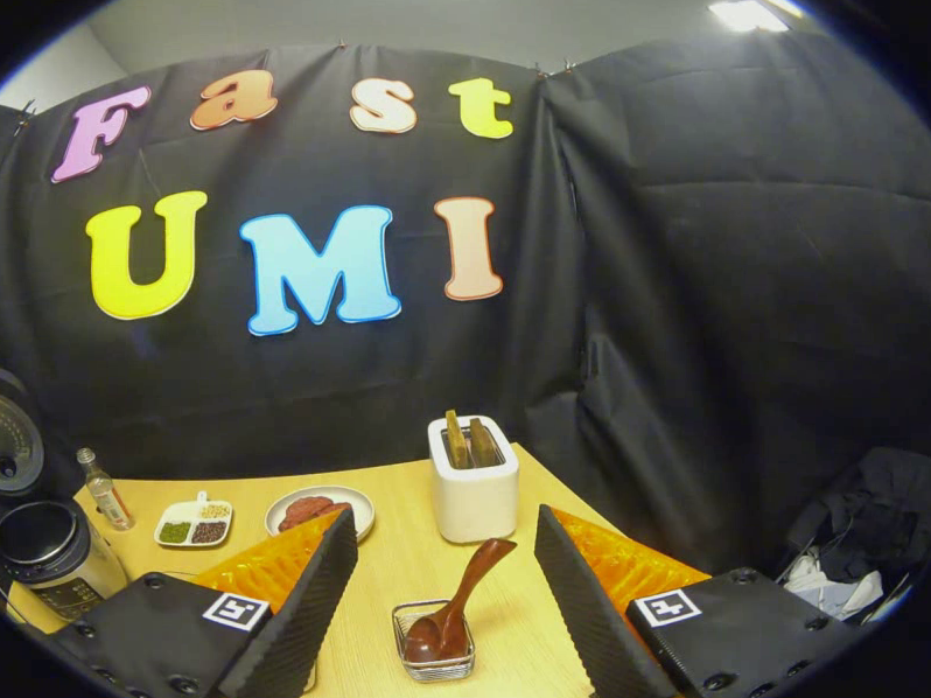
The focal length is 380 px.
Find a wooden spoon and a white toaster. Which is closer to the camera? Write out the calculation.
Wooden spoon: at (453, 608), depth ≈ 30.1 cm
White toaster: at (471, 491), depth ≈ 51.0 cm
Depths: 30.1 < 51.0
Closer: wooden spoon
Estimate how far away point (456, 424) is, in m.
0.573
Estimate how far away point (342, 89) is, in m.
0.733
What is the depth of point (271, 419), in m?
0.845
